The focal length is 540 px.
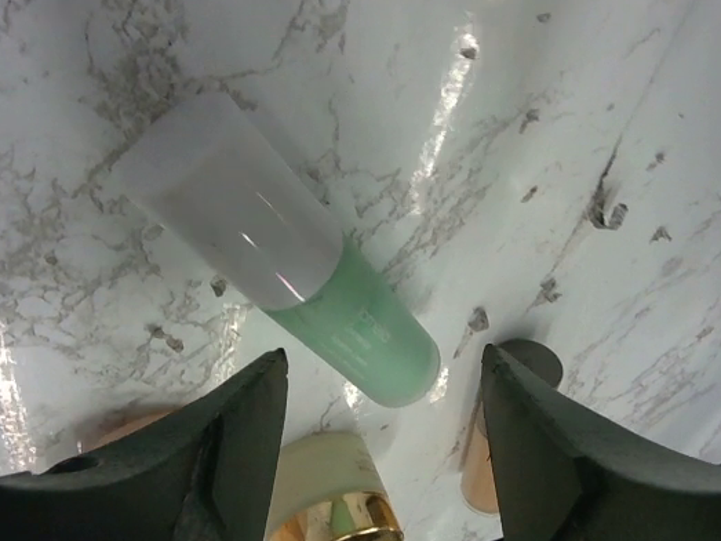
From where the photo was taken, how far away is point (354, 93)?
0.141m

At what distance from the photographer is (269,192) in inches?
4.81

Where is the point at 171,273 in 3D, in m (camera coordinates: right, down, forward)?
(-0.053, 0.001, 0.155)

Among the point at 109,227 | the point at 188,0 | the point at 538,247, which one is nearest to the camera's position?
the point at 188,0

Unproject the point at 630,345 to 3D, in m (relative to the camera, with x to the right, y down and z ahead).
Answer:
(0.150, 0.042, 0.290)

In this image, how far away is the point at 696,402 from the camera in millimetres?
392

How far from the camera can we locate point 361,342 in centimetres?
15.5

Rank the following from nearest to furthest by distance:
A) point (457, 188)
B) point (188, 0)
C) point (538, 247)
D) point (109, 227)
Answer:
point (188, 0)
point (109, 227)
point (457, 188)
point (538, 247)

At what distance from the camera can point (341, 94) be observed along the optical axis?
0.140 m

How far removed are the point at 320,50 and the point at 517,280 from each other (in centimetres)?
12.5

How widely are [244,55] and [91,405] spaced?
0.120m

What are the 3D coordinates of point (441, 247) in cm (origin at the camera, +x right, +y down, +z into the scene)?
(2.8, -0.8, 18.7)

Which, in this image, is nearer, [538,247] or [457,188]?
[457,188]

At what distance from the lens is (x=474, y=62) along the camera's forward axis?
5.80 inches

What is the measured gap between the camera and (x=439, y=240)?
18.5cm

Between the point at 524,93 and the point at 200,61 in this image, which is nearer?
the point at 200,61

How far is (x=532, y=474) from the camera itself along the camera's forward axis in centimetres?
9.4

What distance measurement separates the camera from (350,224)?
0.548 ft

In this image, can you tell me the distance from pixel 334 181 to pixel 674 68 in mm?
119

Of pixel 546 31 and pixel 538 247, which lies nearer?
pixel 546 31

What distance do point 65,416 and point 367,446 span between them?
0.422ft

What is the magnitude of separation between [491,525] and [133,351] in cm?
33.0

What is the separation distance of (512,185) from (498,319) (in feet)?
0.222
